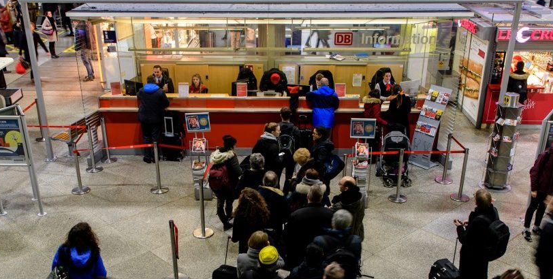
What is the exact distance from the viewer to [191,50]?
10.8 m

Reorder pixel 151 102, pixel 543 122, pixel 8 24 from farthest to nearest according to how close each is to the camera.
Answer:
pixel 8 24, pixel 151 102, pixel 543 122

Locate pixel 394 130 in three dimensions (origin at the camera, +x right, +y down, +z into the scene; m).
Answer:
(1.99, -0.15, 8.81)

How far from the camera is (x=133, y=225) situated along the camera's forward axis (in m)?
7.21

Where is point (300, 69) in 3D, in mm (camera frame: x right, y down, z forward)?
(503, -1467, 10893)

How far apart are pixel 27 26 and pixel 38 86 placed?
1038mm

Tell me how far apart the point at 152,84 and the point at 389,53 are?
4.91 m

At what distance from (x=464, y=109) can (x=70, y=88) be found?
33.5 ft

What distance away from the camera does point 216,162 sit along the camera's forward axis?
653cm

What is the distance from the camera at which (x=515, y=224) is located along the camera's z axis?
7.32 metres

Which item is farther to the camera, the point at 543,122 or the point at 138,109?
the point at 138,109

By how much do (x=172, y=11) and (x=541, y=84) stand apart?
8144mm

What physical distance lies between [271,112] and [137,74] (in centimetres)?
324

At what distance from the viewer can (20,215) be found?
752 cm

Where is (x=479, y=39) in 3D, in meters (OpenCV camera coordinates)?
(4.50, -2.21, 11.65)

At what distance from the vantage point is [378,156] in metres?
9.31

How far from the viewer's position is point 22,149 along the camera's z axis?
7130 millimetres

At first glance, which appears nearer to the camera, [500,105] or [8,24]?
[500,105]

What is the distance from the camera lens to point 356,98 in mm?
9462

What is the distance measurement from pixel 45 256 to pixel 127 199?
5.76ft

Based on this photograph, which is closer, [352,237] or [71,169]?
[352,237]

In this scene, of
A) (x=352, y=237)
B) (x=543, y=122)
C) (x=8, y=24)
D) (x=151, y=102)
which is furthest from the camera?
(x=8, y=24)

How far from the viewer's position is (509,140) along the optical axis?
7.98 metres
